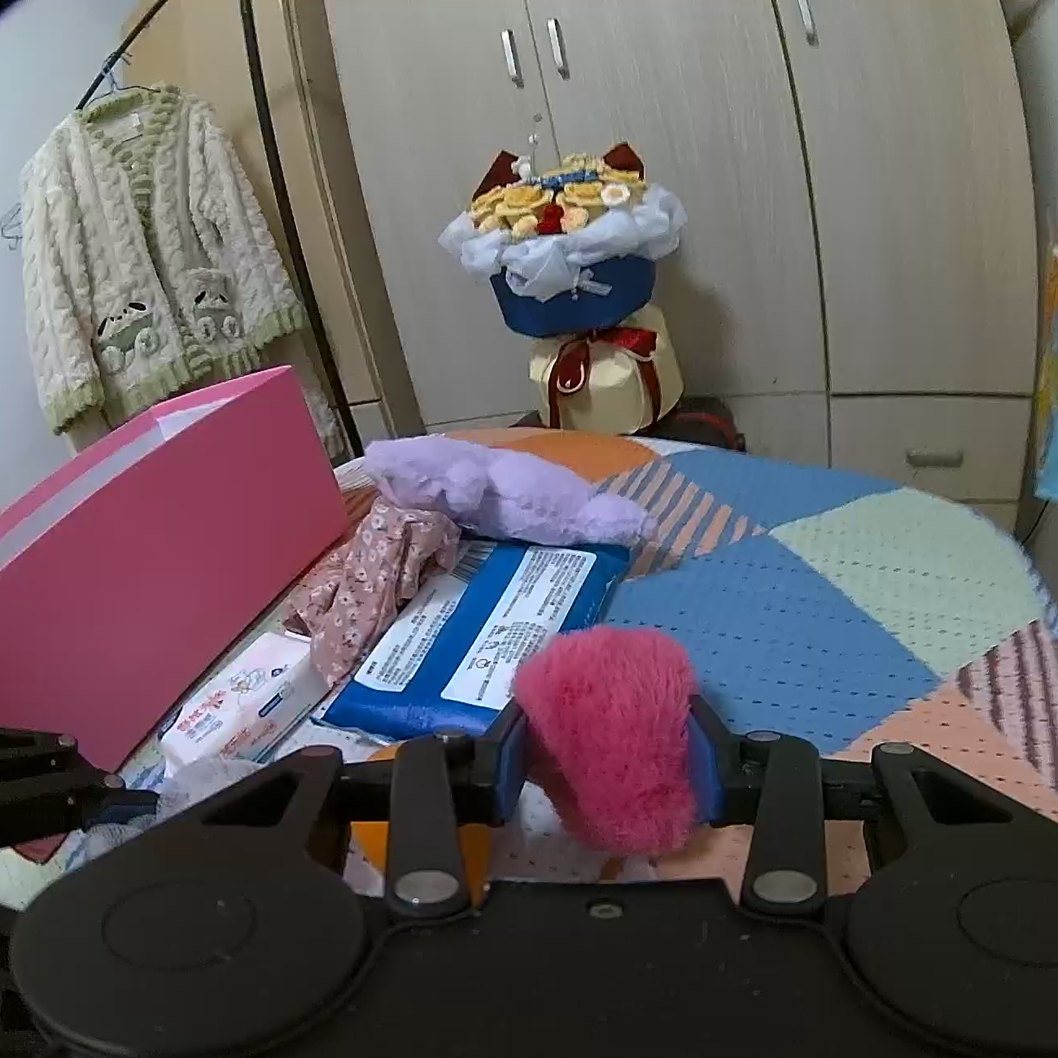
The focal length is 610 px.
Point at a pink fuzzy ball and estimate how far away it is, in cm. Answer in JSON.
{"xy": [606, 696], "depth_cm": 13.2}
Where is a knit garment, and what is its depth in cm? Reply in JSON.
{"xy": [155, 281], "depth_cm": 76.1}
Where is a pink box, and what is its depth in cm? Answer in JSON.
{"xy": [96, 596], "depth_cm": 20.1}
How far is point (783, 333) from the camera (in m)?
0.819
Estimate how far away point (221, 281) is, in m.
0.899
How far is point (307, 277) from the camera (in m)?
0.710
